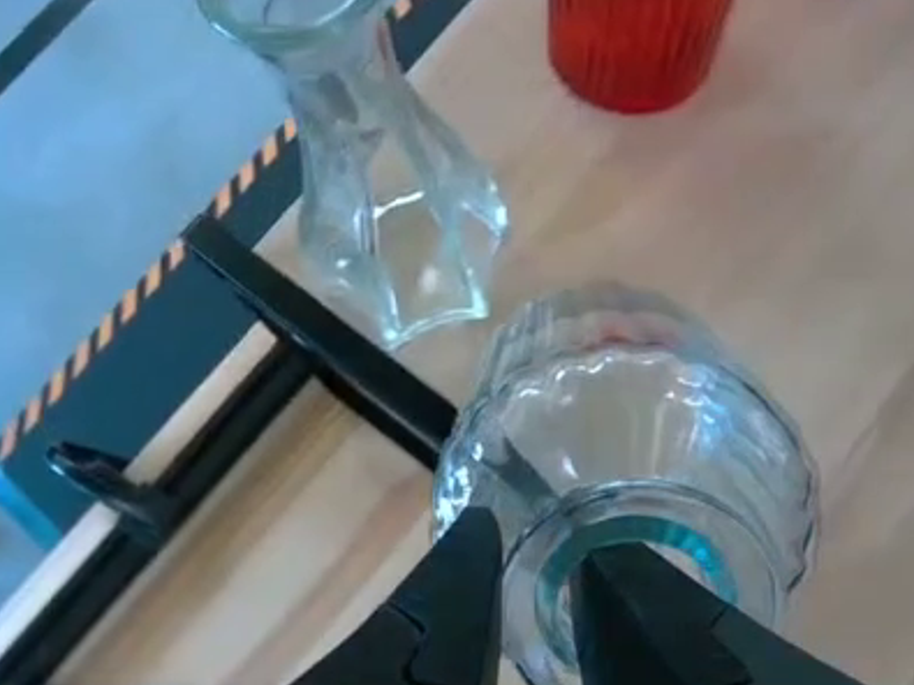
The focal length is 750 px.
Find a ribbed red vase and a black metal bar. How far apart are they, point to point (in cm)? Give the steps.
Ribbed red vase: pixel (632, 40), depth ≈ 22.6 cm
Black metal bar: pixel (401, 406), depth ≈ 20.9 cm
Difference across the image ≈ 13.0 cm
Depth difference = 22.6 − 20.9 = 1.7 cm
Straight-line distance = √(difference across the image² + depth difference²) = √(13.0² + 1.7²) = 13.1 cm
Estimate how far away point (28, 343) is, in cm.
137.6
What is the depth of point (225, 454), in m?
0.386
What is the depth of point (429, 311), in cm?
24.0
